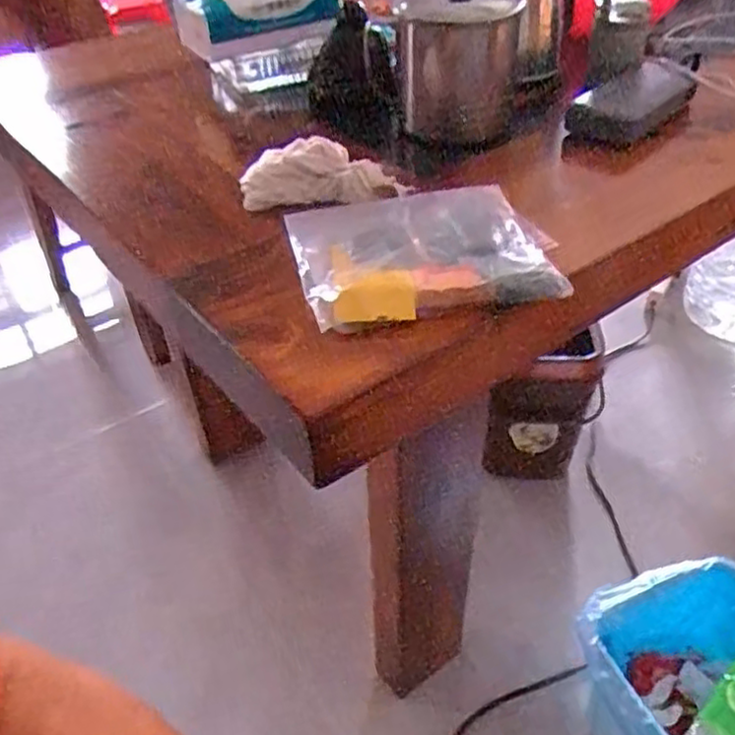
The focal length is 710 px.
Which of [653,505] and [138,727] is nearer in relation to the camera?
[138,727]

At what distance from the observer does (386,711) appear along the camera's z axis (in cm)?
101.5

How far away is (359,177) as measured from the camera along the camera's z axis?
60.7cm

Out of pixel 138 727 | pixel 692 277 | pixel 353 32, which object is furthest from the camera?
pixel 692 277

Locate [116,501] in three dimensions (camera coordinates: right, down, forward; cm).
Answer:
(-47.2, 25.2, 134.8)

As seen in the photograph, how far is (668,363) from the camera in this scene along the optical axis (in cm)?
160.7

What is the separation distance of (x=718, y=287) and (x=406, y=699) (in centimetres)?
123.0

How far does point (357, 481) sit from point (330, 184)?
2.437 feet

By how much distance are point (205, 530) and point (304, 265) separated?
0.92 metres

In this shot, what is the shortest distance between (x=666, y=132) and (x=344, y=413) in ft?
1.61

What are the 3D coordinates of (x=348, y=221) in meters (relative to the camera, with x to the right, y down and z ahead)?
(-0.015, -0.115, 0.561)

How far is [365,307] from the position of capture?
0.47 meters

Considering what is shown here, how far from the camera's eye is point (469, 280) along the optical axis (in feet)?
1.55

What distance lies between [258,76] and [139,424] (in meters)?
0.84

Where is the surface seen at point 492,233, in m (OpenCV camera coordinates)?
(0.092, -0.098, 0.524)

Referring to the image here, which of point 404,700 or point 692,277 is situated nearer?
point 404,700

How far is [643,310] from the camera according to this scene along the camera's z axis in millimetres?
1636

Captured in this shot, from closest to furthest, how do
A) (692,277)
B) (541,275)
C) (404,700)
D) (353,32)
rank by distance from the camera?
(541,275), (353,32), (404,700), (692,277)

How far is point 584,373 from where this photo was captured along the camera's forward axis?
1.15 meters

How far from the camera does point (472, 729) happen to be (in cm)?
97.2

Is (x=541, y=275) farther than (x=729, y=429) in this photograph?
No

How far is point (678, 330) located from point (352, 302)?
1379 millimetres

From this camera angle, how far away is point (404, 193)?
0.59 meters
